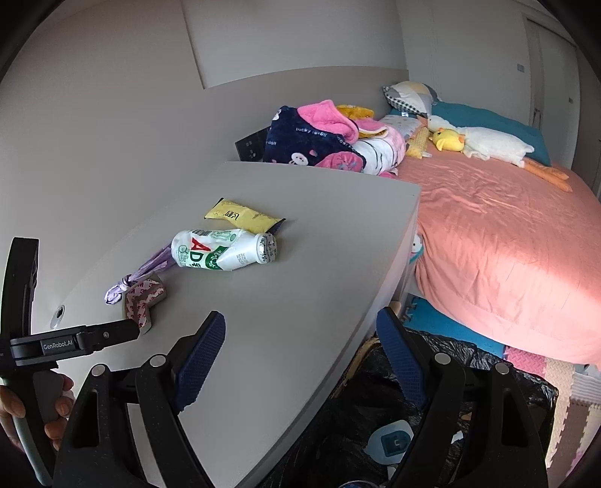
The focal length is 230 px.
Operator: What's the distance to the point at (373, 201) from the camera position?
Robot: Roughly 30.1 centimetres.
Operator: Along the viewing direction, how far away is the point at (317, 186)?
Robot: Roughly 35.5 centimetres.
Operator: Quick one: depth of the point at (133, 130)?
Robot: Roughly 32.9 centimetres.
